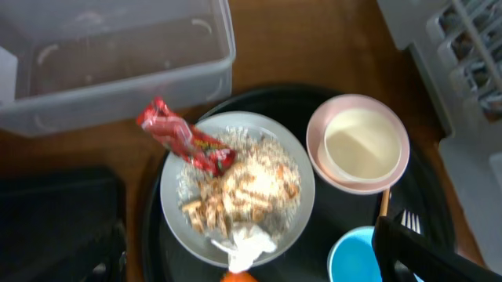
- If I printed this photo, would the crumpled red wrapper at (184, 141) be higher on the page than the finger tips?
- Yes
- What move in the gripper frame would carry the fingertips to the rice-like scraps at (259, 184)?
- Right 1.0 cm / down 11.0 cm / forward 18.4 cm
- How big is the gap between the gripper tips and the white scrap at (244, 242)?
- Approximately 21.9 cm
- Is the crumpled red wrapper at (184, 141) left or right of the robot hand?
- Left
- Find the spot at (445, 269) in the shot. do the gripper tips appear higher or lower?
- Higher
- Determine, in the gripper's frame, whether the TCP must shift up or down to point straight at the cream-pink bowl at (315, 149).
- Down
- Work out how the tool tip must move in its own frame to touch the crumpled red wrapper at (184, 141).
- Left 6.1 cm / down 3.1 cm / forward 13.9 cm
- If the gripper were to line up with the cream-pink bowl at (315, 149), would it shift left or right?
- Right
